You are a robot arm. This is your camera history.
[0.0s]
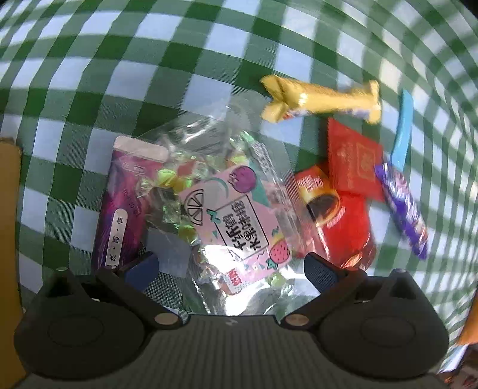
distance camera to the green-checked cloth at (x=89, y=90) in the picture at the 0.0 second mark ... 12.8 centimetres
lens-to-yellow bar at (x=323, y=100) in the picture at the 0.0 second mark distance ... 13.8 centimetres
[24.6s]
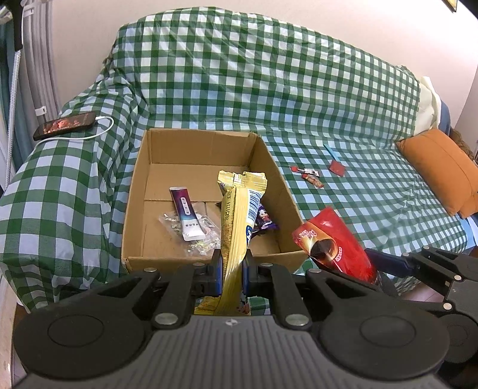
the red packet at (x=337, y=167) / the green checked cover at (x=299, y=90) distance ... 33.4 centimetres
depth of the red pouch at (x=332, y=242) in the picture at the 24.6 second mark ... 18.6 centimetres
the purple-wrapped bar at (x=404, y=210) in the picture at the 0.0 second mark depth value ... 16.5 centimetres
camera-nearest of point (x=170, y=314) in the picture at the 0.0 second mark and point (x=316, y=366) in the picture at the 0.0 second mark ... point (x=316, y=366) in the picture at the 0.0 second mark
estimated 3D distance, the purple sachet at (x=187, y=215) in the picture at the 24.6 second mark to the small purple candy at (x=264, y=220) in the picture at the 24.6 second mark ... 15.4 centimetres
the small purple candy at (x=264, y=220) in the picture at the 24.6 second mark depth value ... 44.1 centimetres
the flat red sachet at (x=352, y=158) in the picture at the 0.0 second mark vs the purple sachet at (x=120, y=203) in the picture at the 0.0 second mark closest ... the purple sachet
